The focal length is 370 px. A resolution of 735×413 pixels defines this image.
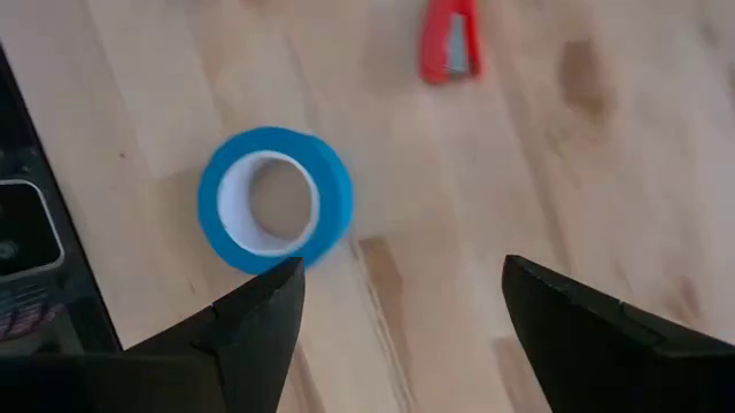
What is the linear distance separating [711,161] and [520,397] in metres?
0.132

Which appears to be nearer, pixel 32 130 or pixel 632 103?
pixel 632 103

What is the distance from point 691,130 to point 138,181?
25.2 cm

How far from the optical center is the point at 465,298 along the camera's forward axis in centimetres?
17.3

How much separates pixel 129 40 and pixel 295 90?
8.7 centimetres

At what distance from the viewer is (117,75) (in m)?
0.180

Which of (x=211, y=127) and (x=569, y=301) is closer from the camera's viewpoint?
(x=569, y=301)

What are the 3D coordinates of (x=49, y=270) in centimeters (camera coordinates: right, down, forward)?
(-15.3, 3.0, 17.4)

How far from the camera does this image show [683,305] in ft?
0.528

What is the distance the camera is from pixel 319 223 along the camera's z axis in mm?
150

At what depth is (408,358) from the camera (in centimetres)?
18.0

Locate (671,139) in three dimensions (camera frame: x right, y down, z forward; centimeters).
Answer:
(12.4, -2.8, 15.3)

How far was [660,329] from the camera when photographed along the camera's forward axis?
2.50 inches

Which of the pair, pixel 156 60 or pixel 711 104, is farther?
pixel 156 60

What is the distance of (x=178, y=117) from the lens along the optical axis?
7.04 inches

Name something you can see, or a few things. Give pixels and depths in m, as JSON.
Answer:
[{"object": "small red stapler", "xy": [448, 52], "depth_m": 0.145}, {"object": "roll", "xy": [277, 200], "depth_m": 0.178}]

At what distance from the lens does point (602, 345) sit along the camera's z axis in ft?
0.221

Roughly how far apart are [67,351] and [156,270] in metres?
0.073
